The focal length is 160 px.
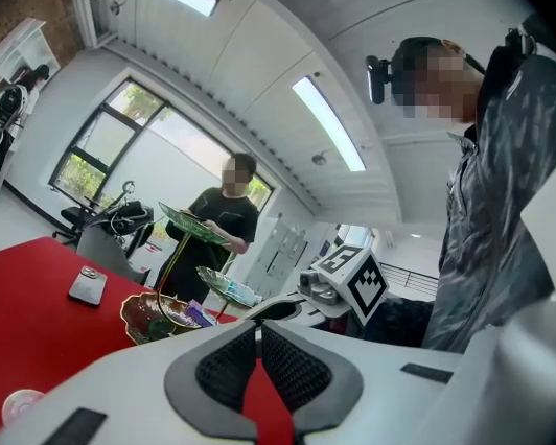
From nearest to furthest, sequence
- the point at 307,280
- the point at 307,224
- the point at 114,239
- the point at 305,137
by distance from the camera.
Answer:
the point at 307,280 → the point at 114,239 → the point at 305,137 → the point at 307,224

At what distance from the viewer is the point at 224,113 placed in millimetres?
2275

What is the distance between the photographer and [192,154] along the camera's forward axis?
2443mm

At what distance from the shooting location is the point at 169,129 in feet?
7.08

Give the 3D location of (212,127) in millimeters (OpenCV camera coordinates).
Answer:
(-1059, -1632, 2364)

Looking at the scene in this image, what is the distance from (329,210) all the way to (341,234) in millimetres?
1395

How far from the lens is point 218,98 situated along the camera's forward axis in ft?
6.93

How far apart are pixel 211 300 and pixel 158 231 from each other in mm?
1466

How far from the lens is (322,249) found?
4.06 m

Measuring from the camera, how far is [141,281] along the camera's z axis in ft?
2.43

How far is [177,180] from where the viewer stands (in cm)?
232.6

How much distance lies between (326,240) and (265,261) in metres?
2.14

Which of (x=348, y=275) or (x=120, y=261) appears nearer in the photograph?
(x=348, y=275)

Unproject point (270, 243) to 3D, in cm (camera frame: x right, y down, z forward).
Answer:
(-12.9, 36.0, 263.3)

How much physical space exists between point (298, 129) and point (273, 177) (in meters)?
1.09

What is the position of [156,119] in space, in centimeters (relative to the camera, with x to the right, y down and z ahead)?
(-196.8, -180.8, 198.6)

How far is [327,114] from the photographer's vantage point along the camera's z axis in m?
1.38

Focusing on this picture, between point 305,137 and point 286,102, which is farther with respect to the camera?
point 305,137

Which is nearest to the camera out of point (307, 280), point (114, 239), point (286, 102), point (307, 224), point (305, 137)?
point (307, 280)

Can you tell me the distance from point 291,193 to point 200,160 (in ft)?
6.20

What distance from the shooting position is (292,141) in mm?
2427

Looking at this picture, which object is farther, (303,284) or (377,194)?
(377,194)

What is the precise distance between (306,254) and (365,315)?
3.52 m
